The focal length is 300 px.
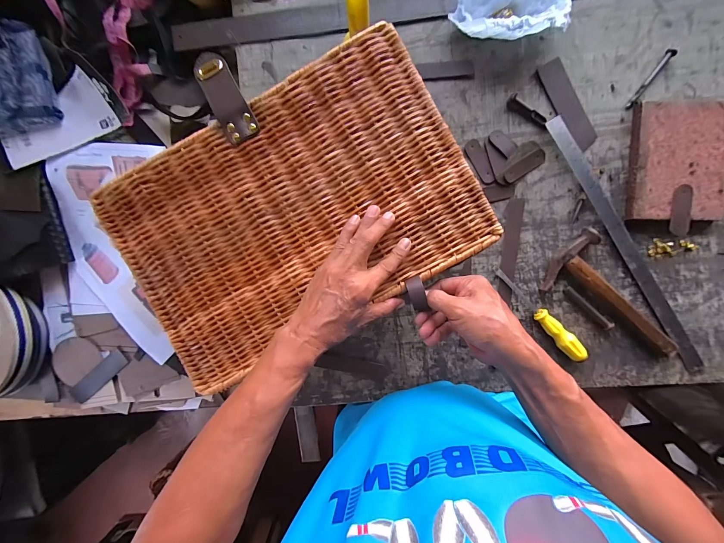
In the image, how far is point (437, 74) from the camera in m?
0.52

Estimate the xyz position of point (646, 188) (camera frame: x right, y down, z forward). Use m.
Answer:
(0.451, -0.132, 0.484)

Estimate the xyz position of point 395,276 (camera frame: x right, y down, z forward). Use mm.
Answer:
(40, 5, 363)

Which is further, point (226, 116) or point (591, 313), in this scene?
point (591, 313)

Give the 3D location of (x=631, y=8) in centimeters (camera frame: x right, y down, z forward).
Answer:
(44.0, -42.8, 49.6)

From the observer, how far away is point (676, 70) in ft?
1.64

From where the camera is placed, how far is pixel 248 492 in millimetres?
283

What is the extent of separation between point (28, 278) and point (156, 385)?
334mm

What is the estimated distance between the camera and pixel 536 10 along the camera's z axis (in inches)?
19.34

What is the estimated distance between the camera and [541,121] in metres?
0.50

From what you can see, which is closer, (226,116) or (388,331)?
(226,116)

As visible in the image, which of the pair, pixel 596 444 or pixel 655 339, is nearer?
pixel 596 444

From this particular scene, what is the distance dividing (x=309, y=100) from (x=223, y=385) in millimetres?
358

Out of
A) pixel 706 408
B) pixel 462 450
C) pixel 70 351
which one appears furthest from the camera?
pixel 706 408

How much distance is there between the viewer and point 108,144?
22.60 inches

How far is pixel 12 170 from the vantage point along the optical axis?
57.8cm

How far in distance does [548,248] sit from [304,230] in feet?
1.36

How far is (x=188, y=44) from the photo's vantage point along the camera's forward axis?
55.5 centimetres

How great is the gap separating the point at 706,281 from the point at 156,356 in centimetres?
99.2

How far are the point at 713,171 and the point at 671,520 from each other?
516 mm

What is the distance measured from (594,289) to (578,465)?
1.065 feet

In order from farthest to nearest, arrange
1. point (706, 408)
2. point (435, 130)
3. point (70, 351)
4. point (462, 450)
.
point (706, 408) > point (70, 351) > point (435, 130) > point (462, 450)

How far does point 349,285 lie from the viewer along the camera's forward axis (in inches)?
12.19
